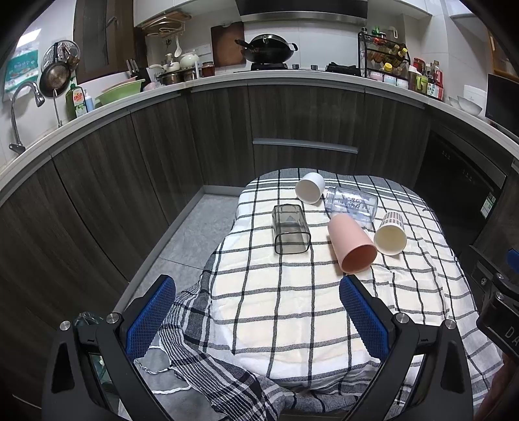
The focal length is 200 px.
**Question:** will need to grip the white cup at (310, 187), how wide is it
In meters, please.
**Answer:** 0.067 m

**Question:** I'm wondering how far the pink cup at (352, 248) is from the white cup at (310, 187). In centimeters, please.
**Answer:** 21.8 cm

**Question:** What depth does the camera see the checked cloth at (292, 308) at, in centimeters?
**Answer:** 29.2 cm

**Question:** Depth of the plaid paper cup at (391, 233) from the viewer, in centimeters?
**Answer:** 33.2 cm

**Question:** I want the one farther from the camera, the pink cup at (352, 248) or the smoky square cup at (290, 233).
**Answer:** the smoky square cup

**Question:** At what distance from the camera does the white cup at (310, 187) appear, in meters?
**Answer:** 0.471 m

